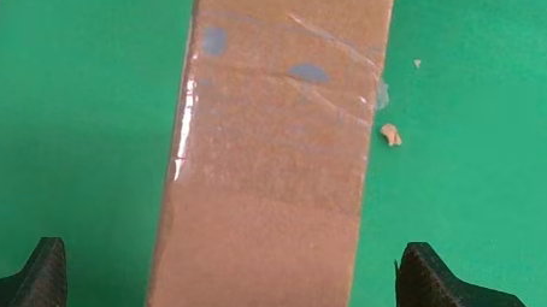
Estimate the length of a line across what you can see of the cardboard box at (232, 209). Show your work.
Actual size ≈ 5.5 cm
Edges: (164, 199), (358, 230)
Apparent size = √((358 − 164)² + (230 − 199)²) = 196 px
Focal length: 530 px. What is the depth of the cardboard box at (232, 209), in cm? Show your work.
Distance from the camera = focal length × actual size / apparent size = 530 × 5.5 / 196 = 14.9 cm
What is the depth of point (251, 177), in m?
0.147
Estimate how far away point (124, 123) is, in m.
0.387
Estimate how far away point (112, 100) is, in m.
0.388
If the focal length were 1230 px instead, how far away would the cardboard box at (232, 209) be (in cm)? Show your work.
Distance from the camera = focal length × actual size / apparent size = 1230 × 5.5 / 196 = 34.5 cm
